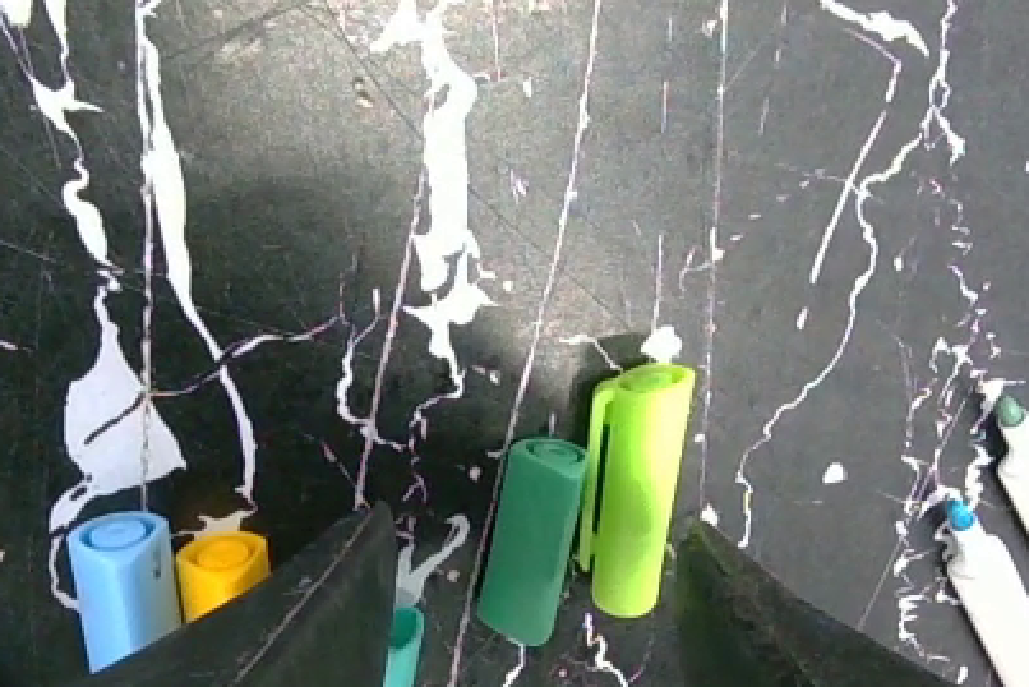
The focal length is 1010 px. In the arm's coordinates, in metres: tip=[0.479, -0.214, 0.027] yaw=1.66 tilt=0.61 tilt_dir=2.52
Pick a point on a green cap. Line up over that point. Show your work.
Green cap: at (522, 588)
Going straight down, the gripper lands at: (526, 529)
Gap right in the image ≈ -0.001 m
Gap up in the image ≈ -0.010 m
Image right, in the arm's axes = (cos(yaw), sin(yaw)) = (cos(1.66), sin(1.66)) = (-0.089, 0.996)
Image up, in the arm's axes = (-sin(yaw), cos(yaw)) = (-0.996, -0.089)
Move = gap right × image right + gap up × image up = -0.001 × (-0.089, 0.996) + (-0.010) × (-0.996, -0.089) = (0.010, 0.000) m
New position = tip + move = (0.479, -0.214) + (0.010, 0.000) = (0.489, -0.214) m
Distance to move = √(0.010² + 0.000²) = 0.010 m
Lined up before the move (within 0.02 m)? 0.010 < 0.02, so yes
